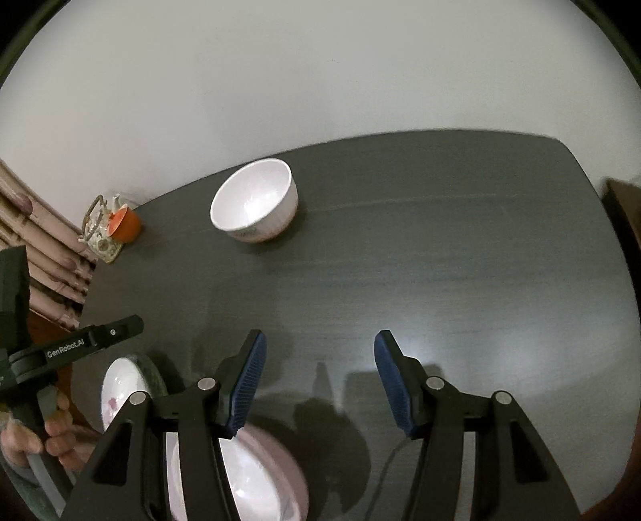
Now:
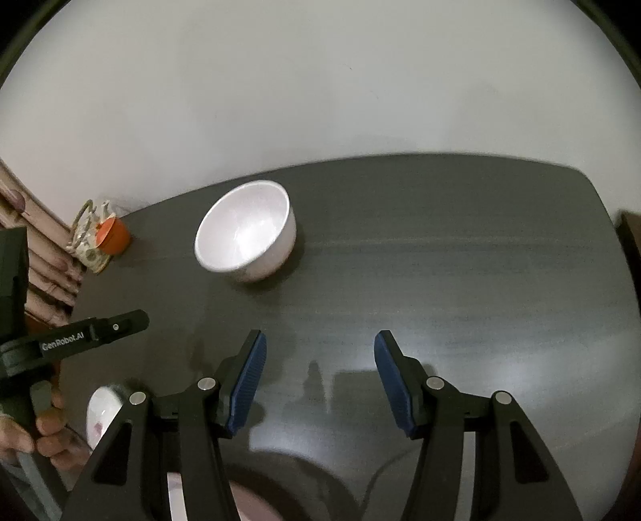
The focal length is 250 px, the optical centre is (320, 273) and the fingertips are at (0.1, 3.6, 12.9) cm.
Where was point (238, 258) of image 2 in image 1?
[248, 219]
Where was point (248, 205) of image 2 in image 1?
[255, 179]
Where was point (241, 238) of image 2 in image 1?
[250, 205]
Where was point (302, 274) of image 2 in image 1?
[304, 235]
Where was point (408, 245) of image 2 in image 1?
[398, 206]
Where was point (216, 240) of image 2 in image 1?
[229, 207]
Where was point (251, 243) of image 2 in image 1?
[259, 211]
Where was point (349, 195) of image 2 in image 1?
[344, 169]
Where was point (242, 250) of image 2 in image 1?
[251, 214]
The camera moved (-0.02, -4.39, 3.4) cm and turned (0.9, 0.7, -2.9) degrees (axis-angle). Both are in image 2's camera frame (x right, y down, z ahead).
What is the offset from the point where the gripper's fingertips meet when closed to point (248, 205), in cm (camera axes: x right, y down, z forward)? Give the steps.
In image 1: (255, 179)
Lens distortion: too large to triangulate
Depth ~ 28.3 cm
Right of the camera ~ -8.7 cm
Down from the camera ~ -8.1 cm
From the fingertips = (right, down, depth) - fingertips = (-8.7, -8.1, 28.3) - (0.1, 3.6, 12.9) = (-8.8, -11.7, 15.4) cm
Between the fingers? no
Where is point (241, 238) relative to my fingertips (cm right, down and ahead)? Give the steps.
In image 1: (250, 205)
Lens distortion: too large to triangulate
Depth ~ 29.1 cm
Right of the camera ~ -9.7 cm
Down from the camera ~ -4.3 cm
From the fingertips = (right, down, depth) - fingertips = (-9.7, -4.3, 29.1) - (0.1, 3.6, 12.9) = (-9.8, -7.9, 16.2) cm
Between the fingers? no
